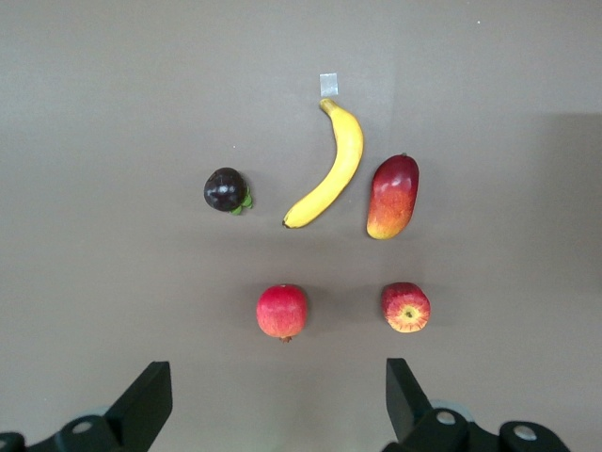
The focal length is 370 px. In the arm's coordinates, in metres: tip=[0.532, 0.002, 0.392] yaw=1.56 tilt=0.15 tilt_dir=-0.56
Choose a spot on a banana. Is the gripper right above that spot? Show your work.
Banana: at (316, 201)
Going straight down, the gripper lands at: (316, 217)
Gap right in the image ≈ 0.001 m
Gap up in the image ≈ 0.025 m
Image right, in the arm's axes = (cos(yaw), sin(yaw)) = (cos(1.56), sin(1.56)) = (0.011, 1.000)
Image up, in the arm's axes = (-sin(yaw), cos(yaw)) = (-1.000, 0.011)
Move = gap right * image right + gap up * image up = 0.001 * (0.011, 1.000) + 0.025 * (-1.000, 0.011) = (-0.025, 0.001) m
New position = tip + move = (0.532, 0.002) + (-0.025, 0.001) = (0.507, 0.003) m
Length of the move = sqrt((-0.025)^2 + 0.001^2) = 0.025 m
Lined up (within 0.02 m)? 0.025 >= 0.02, so no
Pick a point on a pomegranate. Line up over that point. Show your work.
Pomegranate: at (283, 303)
Going straight down, the gripper lands at: (316, 217)
Gap right in the image ≈ -0.047 m
Gap up in the image ≈ -0.118 m
Image right, in the arm's axes = (cos(yaw), sin(yaw)) = (cos(1.56), sin(1.56)) = (0.011, 1.000)
Image up, in the arm's axes = (-sin(yaw), cos(yaw)) = (-1.000, 0.011)
Move = gap right * image right + gap up * image up = -0.047 * (0.011, 1.000) + (-0.118) * (-1.000, 0.011) = (0.117, -0.048) m
New position = tip + move = (0.532, 0.002) + (0.117, -0.048) = (0.649, -0.046) m
Length of the move = sqrt(0.117^2 + (-0.048)^2) = 0.126 m
Lined up already (within 0.02 m)? 0.126 >= 0.02, so no
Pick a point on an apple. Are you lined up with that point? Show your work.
Apple: at (404, 301)
Going straight down, the gripper lands at: (316, 217)
Gap right in the image ≈ 0.124 m
Gap up in the image ≈ -0.113 m
Image right, in the arm's axes = (cos(yaw), sin(yaw)) = (cos(1.56), sin(1.56)) = (0.011, 1.000)
Image up, in the arm's axes = (-sin(yaw), cos(yaw)) = (-1.000, 0.011)
Move = gap right * image right + gap up * image up = 0.124 * (0.011, 1.000) + (-0.113) * (-1.000, 0.011) = (0.114, 0.123) m
New position = tip + move = (0.532, 0.002) + (0.114, 0.123) = (0.646, 0.125) m
Length of the move = sqrt(0.114^2 + 0.123^2) = 0.168 m
Lined up (within 0.02 m)? 0.168 >= 0.02, so no
